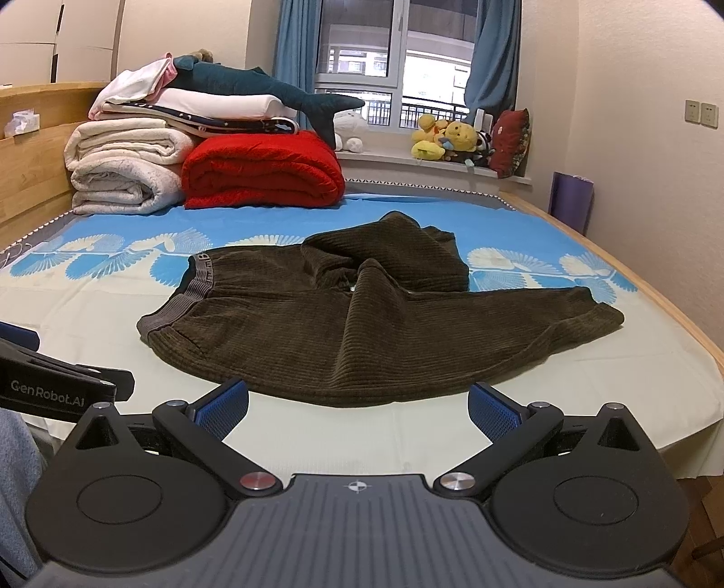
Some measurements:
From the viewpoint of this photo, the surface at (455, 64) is 203.6 centimeters away.
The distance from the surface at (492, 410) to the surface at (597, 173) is 173.5 centimeters.
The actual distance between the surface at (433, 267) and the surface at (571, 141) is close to 149.2 centimeters.
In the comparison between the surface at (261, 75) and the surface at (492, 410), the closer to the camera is the surface at (492, 410).
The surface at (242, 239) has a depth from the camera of 84.8 centimeters.
